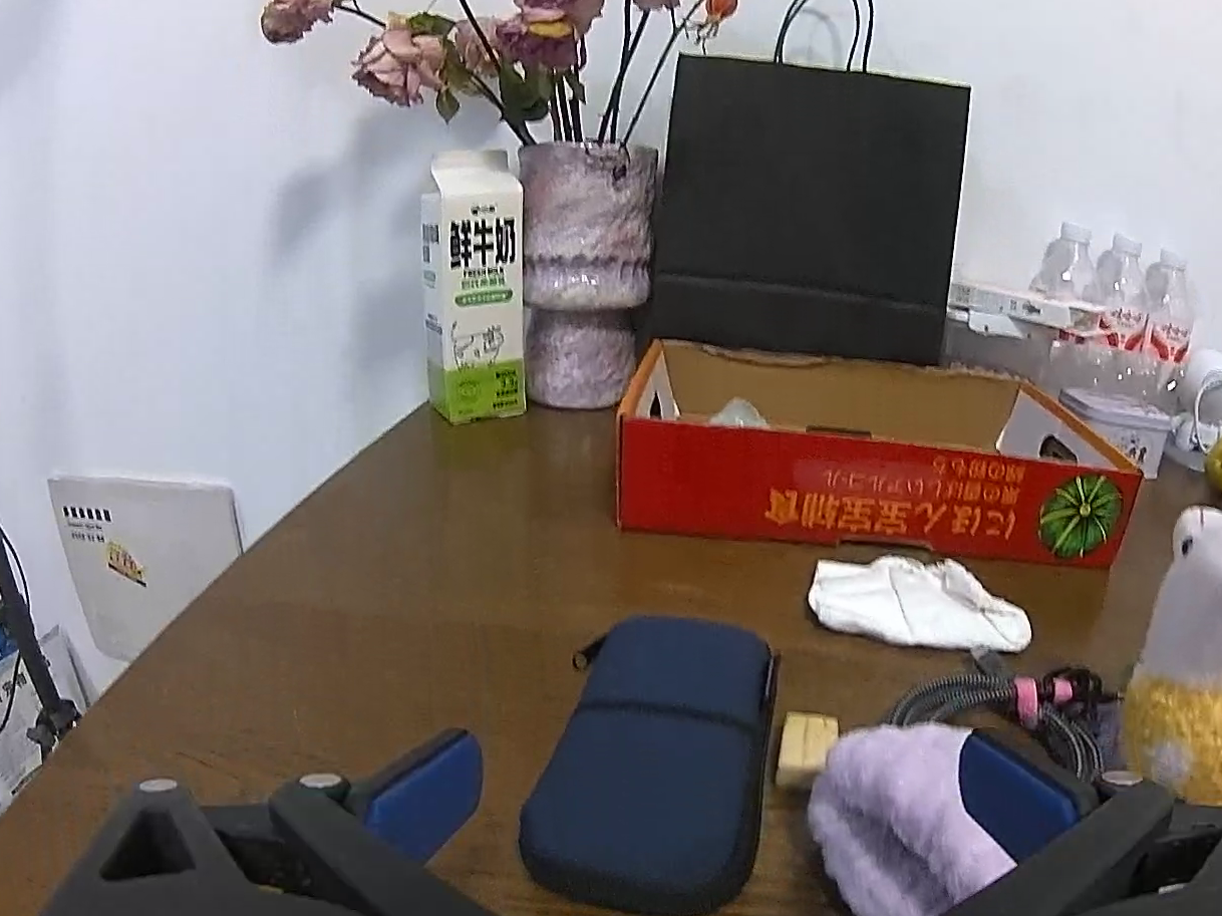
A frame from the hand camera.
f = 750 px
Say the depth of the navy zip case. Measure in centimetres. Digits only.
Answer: 23.9
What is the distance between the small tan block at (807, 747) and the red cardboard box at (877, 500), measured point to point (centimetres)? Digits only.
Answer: 19.9
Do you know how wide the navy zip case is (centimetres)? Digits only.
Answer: 7.0
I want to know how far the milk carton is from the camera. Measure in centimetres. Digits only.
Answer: 56.9
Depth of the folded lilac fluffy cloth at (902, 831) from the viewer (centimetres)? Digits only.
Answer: 19.2
